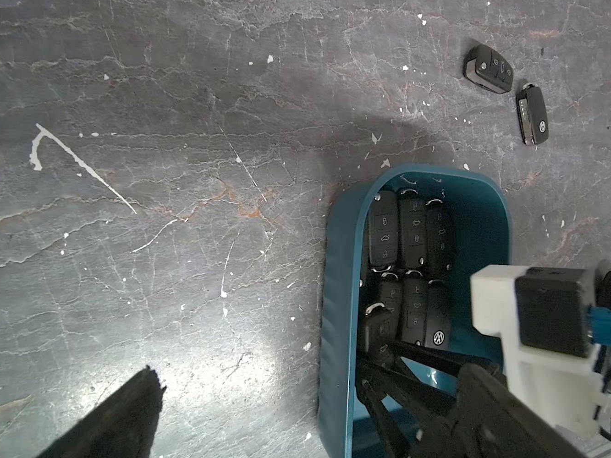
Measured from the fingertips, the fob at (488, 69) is 35.1 cm away.
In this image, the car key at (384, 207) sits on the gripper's right.
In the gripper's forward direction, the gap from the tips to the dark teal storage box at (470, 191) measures 18.7 cm.
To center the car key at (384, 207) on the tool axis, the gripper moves 6.5 cm right and 2.5 cm down.
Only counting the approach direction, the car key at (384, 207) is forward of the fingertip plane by 17.8 cm.
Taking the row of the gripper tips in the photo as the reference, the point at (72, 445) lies below it.
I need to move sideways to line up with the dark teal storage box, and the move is 14.1 cm right.
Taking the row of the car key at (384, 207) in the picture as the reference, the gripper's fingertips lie below it.
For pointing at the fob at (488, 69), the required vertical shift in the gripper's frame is up.
